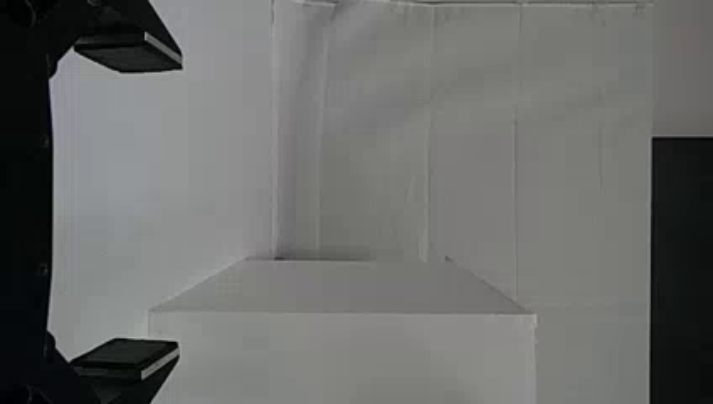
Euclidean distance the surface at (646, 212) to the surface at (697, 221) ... 162 millimeters
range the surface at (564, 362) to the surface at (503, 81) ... 764 millimeters
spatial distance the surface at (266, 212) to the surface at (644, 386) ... 1092 millimeters
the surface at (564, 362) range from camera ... 956 millimeters
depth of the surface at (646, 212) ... 963 millimeters
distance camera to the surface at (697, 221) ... 988 millimeters
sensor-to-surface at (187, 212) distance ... 477 millimeters
